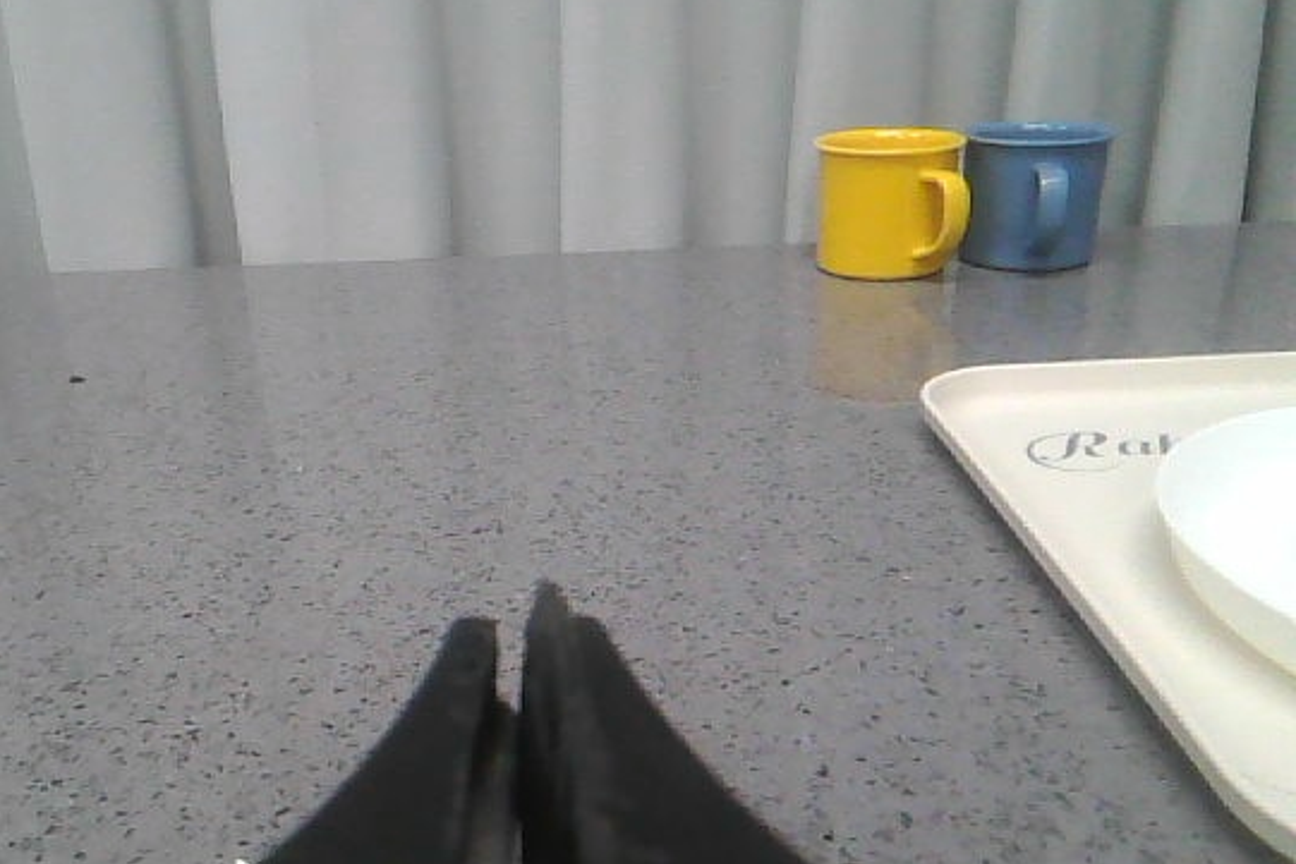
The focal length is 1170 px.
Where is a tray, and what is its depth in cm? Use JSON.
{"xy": [1064, 443], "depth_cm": 39.5}
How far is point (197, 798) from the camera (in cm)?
25.1
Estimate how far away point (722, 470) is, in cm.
39.6
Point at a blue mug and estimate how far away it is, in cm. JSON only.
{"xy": [1033, 173], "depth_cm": 58.9}
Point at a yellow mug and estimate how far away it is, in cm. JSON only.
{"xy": [894, 187], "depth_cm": 59.2}
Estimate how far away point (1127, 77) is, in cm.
68.4
